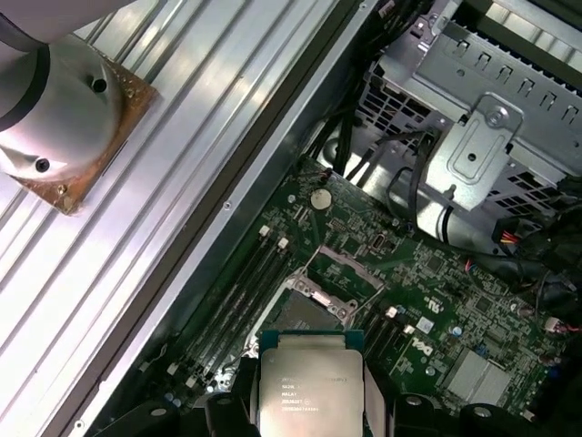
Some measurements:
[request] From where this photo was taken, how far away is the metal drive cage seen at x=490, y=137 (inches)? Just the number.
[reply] 10.4
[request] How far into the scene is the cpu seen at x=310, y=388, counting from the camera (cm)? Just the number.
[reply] 14.2
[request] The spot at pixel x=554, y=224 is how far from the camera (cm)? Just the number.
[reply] 26.1
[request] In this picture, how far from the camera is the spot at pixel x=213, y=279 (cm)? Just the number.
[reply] 33.2
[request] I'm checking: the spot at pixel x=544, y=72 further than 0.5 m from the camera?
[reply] no
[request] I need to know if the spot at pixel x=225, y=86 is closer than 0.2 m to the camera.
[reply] no
